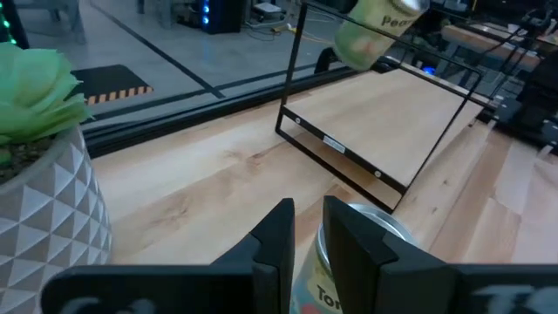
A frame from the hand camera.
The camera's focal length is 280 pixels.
What's the depth of the can @ (325, 283) in this frame?
Answer: 16.7 cm
What's the depth of the spot at (298, 147) in this frame?
Answer: 41.2 cm
What's the depth of the spot at (500, 163) in this frame?
Answer: 50.2 cm
What's the depth of the spot at (99, 53) in this frame?
Answer: 237.2 cm
What's the depth of the spot at (302, 139) in this frame?
Answer: 42.3 cm
What's the depth of the spot at (69, 32) in this frame?
Answer: 255.4 cm
Where along the depth axis is the spot at (289, 30), counting from the camera?
Answer: 403.5 cm
